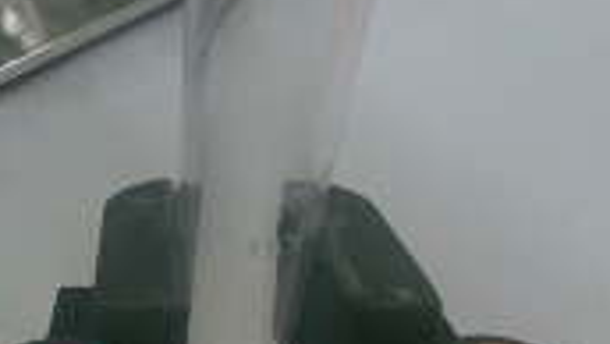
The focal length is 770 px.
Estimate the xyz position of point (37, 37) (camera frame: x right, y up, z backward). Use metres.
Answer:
(-0.105, 0.053, -0.295)

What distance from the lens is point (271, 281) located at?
8.4cm

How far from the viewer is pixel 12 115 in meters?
0.286

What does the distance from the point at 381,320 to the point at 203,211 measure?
21 mm

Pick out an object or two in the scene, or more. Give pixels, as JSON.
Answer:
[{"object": "clear glass test tube", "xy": [274, 111]}]

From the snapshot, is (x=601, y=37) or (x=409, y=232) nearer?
(x=409, y=232)

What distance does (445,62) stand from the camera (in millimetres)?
315

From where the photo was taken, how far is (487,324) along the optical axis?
22.9 cm

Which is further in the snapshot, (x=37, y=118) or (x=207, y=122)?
(x=37, y=118)

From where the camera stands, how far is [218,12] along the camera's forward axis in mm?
68

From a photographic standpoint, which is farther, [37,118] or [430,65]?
[430,65]

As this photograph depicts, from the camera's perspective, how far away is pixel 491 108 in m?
0.296

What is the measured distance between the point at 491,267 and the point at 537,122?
70 millimetres

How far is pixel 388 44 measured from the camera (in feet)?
1.058

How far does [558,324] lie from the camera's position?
0.230 metres

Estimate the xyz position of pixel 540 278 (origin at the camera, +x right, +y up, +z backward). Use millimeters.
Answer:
(69, -32, -242)

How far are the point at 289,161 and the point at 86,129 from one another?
22.2 centimetres

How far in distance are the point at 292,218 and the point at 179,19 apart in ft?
0.877
